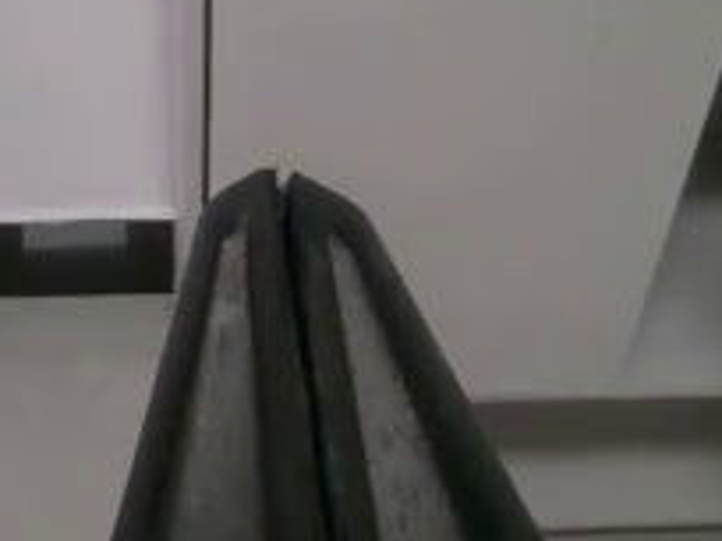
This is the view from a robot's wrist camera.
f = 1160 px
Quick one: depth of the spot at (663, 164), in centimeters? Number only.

63.2

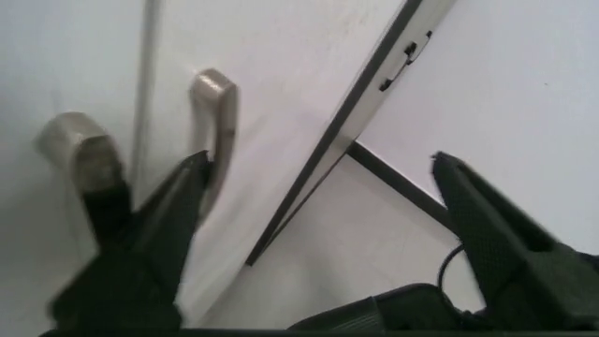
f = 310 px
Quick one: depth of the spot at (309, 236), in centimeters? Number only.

103.2

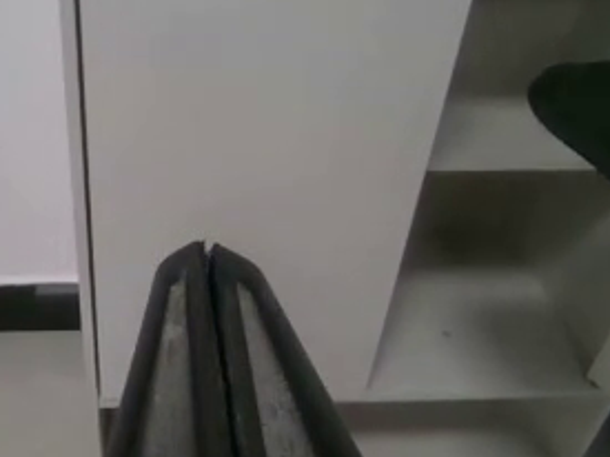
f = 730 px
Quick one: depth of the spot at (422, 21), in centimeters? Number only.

51.3

